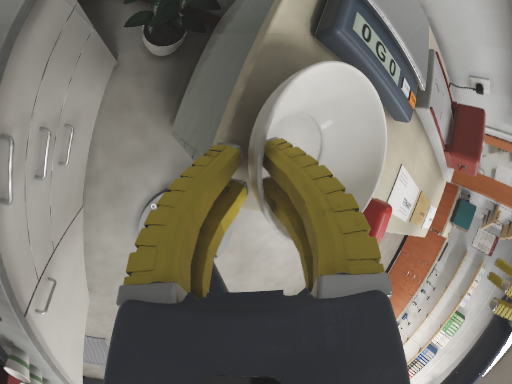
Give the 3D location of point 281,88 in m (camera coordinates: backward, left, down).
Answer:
(-0.106, -0.015, -0.060)

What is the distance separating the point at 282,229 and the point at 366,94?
0.139 meters

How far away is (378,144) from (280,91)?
0.133m

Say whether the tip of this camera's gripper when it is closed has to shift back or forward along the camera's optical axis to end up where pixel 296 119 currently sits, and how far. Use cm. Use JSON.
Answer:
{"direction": "forward", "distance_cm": 3.8}

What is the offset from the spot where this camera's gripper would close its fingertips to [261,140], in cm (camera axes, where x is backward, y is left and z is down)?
(3.8, -0.6, -1.2)

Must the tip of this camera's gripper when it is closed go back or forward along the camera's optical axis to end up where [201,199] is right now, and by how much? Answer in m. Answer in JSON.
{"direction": "back", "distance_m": 0.050}

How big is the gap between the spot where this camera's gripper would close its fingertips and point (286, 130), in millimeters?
64

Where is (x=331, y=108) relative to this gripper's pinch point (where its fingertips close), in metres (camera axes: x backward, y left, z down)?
(-0.033, -0.078, -0.066)

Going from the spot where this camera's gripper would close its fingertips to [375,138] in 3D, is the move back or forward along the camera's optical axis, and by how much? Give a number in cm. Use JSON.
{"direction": "forward", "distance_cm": 3.1}

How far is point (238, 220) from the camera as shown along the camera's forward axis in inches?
48.21

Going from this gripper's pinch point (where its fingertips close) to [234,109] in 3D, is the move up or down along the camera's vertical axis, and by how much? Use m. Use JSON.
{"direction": "up", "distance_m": 0.055}

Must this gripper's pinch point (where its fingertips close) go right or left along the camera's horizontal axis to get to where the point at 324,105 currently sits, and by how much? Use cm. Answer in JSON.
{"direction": "right", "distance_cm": 7.0}

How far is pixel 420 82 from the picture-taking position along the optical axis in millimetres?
215

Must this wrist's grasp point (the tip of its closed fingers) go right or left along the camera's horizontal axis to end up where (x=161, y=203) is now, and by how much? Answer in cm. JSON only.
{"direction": "left", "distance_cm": 4.3}

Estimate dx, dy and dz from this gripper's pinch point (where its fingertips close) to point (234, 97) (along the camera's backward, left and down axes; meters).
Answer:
(-0.021, 0.016, -0.068)

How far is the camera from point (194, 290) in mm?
88

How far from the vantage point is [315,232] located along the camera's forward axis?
7.3 centimetres

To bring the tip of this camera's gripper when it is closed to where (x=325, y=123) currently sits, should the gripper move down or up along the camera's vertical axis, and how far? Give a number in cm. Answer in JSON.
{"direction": "up", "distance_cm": 5.5}

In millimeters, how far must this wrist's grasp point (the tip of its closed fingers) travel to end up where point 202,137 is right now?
156

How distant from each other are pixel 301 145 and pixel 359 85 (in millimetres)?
83
